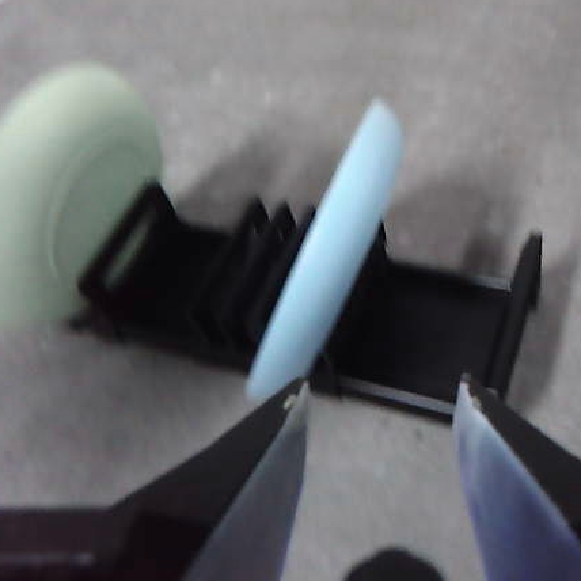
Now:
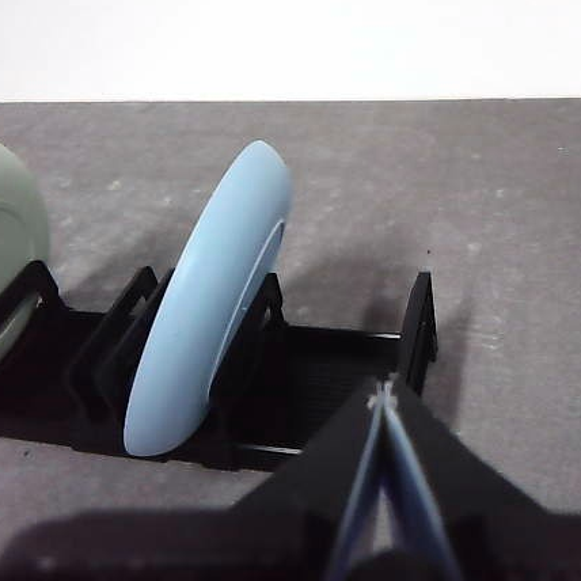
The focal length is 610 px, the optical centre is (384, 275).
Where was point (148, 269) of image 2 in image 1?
[258, 201]
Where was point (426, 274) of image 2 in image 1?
[538, 237]
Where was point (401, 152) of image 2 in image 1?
[516, 50]
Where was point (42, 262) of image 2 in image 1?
[157, 185]
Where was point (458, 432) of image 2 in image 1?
[553, 389]
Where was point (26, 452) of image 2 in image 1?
[154, 361]
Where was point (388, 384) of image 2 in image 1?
on the gripper
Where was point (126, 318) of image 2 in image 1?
[240, 247]
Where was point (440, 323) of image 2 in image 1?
[544, 267]
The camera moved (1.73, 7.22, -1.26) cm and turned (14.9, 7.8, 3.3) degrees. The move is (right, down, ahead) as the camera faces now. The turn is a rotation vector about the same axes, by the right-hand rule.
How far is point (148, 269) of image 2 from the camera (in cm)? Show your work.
In image 1: (258, 201)
Lens distortion: small
Corrected for the turn = (258, 201) rotated by (-14.9, -7.8, -3.3) degrees = (168, 371)
Shift in y = 371 - 269 = 102 px
Pixels from centre = 371 - 275 = 96 px
Depth = (focal length * move down - pixels from centre * move ahead) / shift = (610 * 7.22 - 96 * (-1.26)) / 102 = (4404.2 - (-120.96)) / 102 = 4525.16 / 102 = 44.4 cm
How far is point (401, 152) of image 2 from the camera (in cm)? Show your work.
In image 1: (516, 50)
Lens distortion: small
Corrected for the turn = (516, 50) rotated by (-14.9, -7.8, -3.3) degrees = (418, 216)
Shift in y = 216 - 152 = 64 px
Pixels from centre = 216 - 275 = -59 px
Depth = (focal length * move down - pixels from centre * move ahead) / shift = (610 * 7.22 - (-59) * (-1.26)) / 64 = (4404.2 - 74.34) / 64 = 4329.86 / 64 = 67.7 cm
